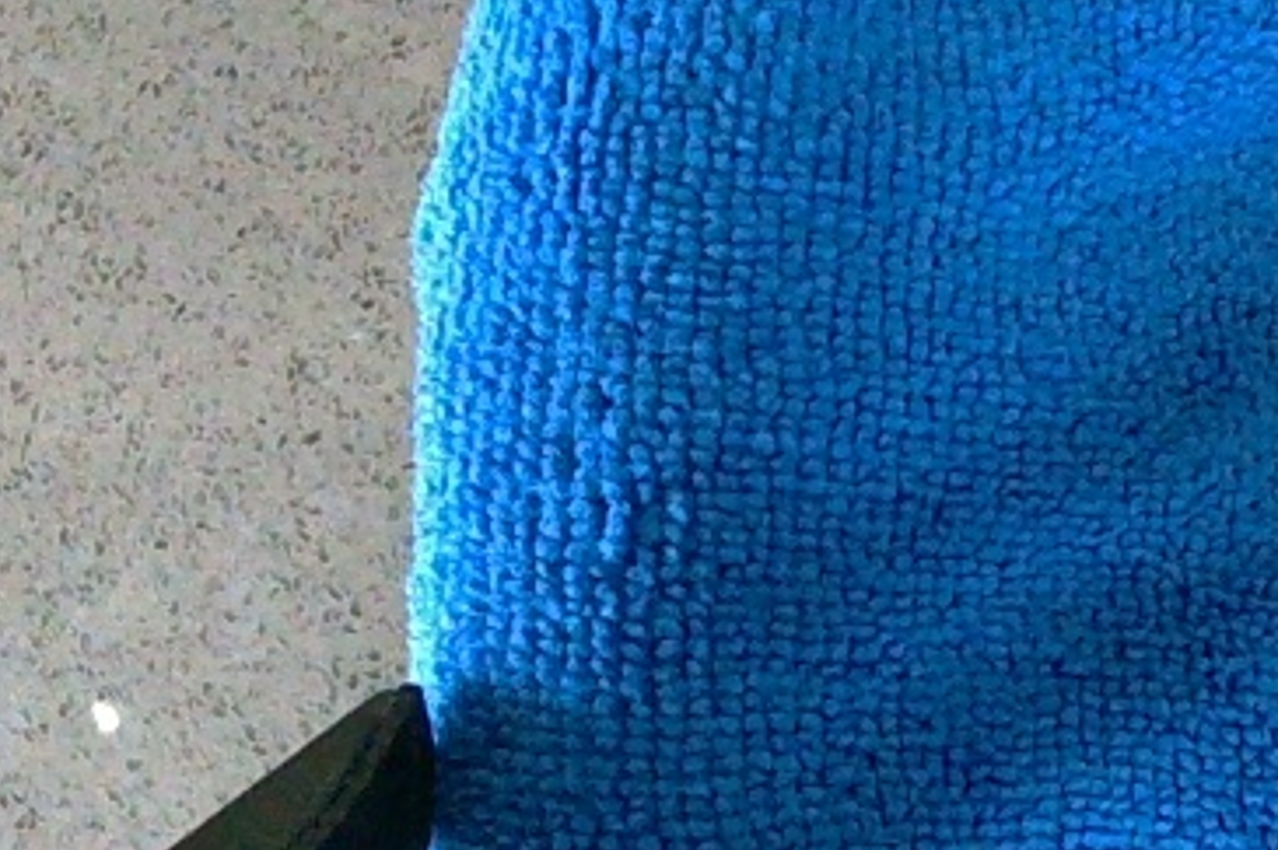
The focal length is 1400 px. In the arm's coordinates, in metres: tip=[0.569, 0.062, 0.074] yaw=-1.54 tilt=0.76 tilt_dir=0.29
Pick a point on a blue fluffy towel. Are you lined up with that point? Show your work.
Blue fluffy towel: pixel (968, 208)
Where the gripper would land if lowered straight down: (982, 748)
Error right in the picture ≈ -0.001 m
Error up in the picture ≈ 0.043 m
Picture right, in the arm's axes = (cos(yaw), sin(yaw)) = (cos(-1.54), sin(-1.54)) = (0.031, -1.000)
Picture up, in the arm's axes = (-sin(yaw), cos(yaw)) = (1.000, 0.031)
Move = error right × picture right + error up × picture up = -0.001 × (0.031, -1.000) + 0.043 × (1.000, 0.031) = (0.043, 0.002) m
Goal = tip + move = (0.569, 0.062) + (0.043, 0.002) = (0.612, 0.064) m
Length of the move = √(0.043² + 0.002²) = 0.043 m
Lined up (within 0.02 m)? 0.043 ≥ 0.02, so no
